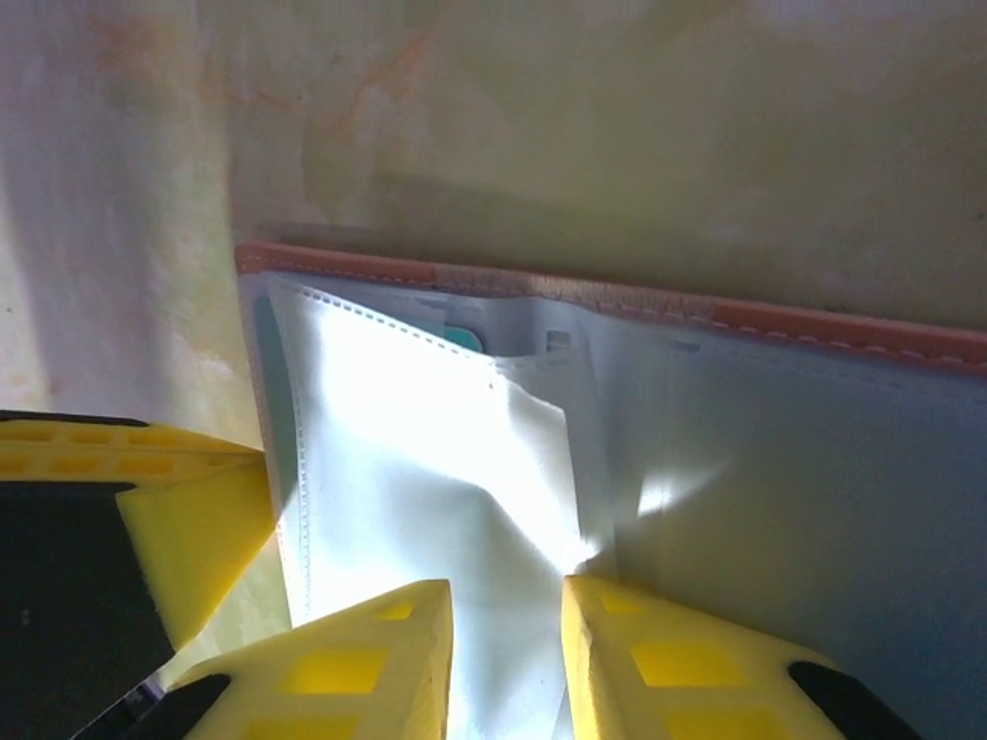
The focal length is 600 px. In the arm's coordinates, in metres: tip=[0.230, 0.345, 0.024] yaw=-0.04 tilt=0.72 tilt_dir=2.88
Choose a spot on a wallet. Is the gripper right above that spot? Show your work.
Wallet: at (501, 432)
Going straight down, the gripper lands at: (539, 581)
Offset right in the image ≈ -0.006 m
Offset up in the image ≈ 0.026 m
Image right, in the arm's axes = (cos(yaw), sin(yaw)) = (cos(-0.04), sin(-0.04)) = (0.999, -0.040)
Image up, in the arm's axes = (-sin(yaw), cos(yaw)) = (0.040, 0.999)
Move = offset right · image right + offset up · image up = -0.006 · (0.999, -0.040) + 0.026 · (0.040, 0.999) = (-0.005, 0.026) m
Goal = tip + move = (0.230, 0.345) + (-0.005, 0.026) = (0.225, 0.371) m
Length of the move = √((-0.005)² + 0.026²) = 0.026 m
Lined up (within 0.02 m)? 0.026 ≥ 0.02, so no
